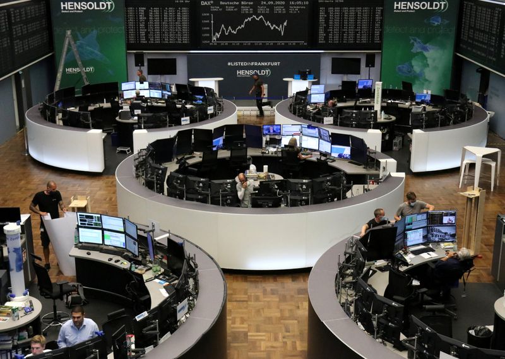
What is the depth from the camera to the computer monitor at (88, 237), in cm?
976.6
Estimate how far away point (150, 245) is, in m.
9.027
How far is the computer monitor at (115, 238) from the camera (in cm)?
956.2
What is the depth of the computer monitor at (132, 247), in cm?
938.3
